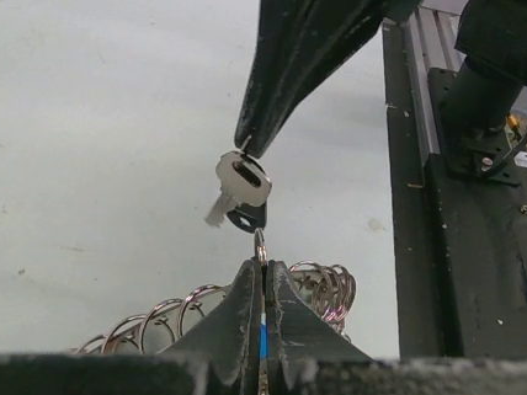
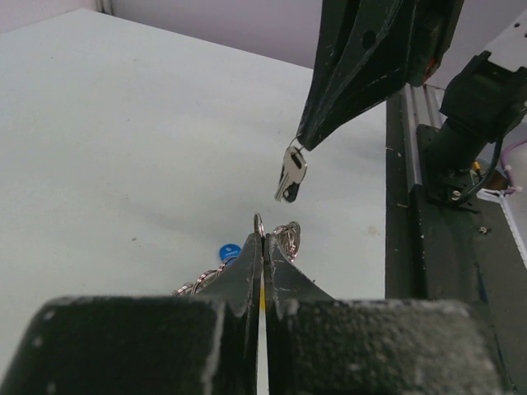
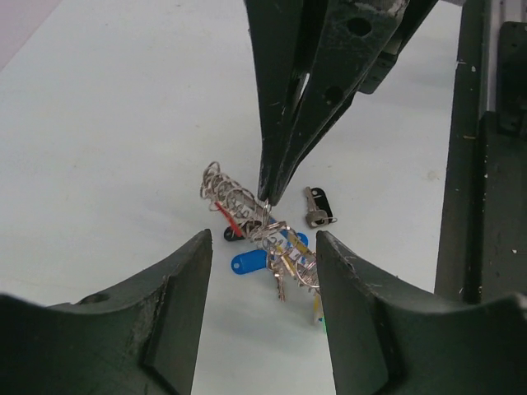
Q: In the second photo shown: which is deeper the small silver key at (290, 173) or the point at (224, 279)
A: The small silver key at (290, 173).
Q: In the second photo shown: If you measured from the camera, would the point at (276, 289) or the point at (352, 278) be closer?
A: The point at (276, 289).
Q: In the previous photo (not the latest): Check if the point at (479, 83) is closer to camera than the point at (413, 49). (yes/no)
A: No.
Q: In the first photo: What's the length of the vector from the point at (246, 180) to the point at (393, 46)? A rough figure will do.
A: 538 mm.
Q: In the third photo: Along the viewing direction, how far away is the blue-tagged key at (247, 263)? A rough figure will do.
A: 352 mm.
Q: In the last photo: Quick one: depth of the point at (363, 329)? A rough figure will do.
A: 77 mm.
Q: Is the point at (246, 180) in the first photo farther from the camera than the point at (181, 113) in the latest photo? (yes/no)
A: No.
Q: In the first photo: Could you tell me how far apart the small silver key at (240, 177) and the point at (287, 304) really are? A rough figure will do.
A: 103 mm.
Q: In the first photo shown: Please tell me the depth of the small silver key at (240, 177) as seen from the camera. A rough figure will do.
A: 198 mm.
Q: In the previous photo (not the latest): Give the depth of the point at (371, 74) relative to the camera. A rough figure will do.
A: 195 mm.
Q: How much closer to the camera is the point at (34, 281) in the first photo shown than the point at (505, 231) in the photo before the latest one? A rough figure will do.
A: 93 mm.
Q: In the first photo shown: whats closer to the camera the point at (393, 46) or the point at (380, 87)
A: The point at (380, 87).
